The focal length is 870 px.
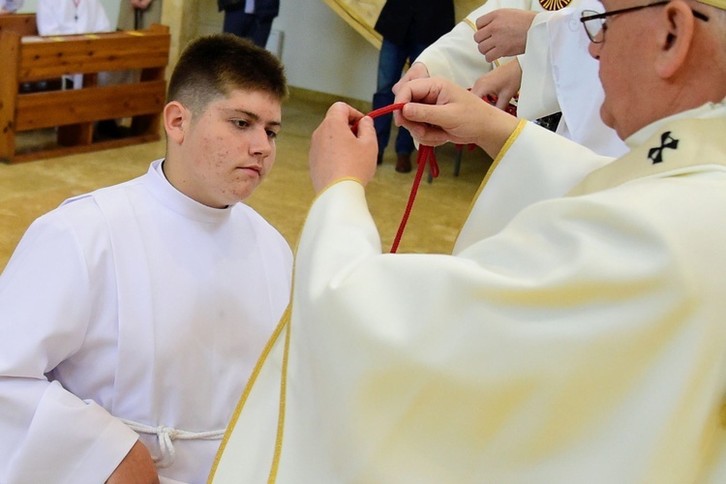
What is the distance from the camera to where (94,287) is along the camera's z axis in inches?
71.2

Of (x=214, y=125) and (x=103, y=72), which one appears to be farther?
(x=103, y=72)

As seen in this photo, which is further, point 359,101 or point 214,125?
point 359,101

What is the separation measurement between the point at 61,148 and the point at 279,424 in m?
4.99

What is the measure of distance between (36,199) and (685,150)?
4218 millimetres

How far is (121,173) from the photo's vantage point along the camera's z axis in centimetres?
552

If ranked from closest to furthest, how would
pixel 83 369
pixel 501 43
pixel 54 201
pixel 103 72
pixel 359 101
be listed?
pixel 83 369 < pixel 501 43 < pixel 54 201 < pixel 103 72 < pixel 359 101

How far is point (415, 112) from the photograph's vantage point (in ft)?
4.66

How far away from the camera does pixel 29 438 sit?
67.2 inches

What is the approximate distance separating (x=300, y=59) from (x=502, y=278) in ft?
25.8

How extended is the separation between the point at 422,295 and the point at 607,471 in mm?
317

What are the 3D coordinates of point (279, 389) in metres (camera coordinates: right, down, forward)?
(-0.13, 0.22, 1.32)

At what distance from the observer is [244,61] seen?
7.00 ft

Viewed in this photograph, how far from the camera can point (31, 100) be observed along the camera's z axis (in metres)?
5.34

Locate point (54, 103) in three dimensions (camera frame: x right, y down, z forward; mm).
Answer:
(-1949, -878, 5504)

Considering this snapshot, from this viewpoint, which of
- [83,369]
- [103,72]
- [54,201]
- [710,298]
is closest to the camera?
[710,298]

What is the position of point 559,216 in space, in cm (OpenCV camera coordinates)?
(25, -3, 111)

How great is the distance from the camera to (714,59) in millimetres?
1124

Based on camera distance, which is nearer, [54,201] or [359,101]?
[54,201]

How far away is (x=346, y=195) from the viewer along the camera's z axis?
49.1 inches

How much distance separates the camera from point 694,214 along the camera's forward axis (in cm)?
105

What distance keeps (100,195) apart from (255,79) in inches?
18.4

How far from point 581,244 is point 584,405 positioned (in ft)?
0.66
